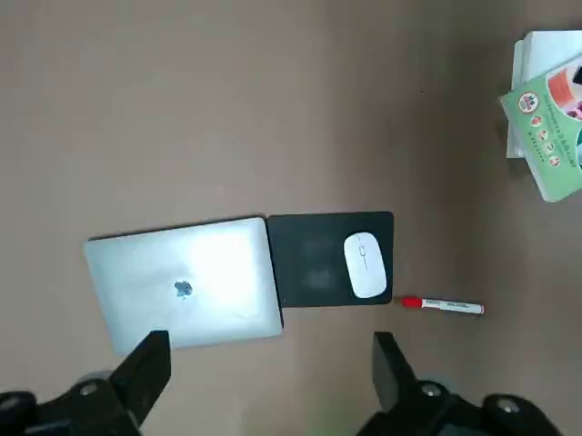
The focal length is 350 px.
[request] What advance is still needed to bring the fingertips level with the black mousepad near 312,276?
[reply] ~0.434m
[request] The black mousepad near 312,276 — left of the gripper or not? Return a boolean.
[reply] False
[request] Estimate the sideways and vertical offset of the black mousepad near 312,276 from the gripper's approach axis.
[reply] 0.034m right / 0.095m down
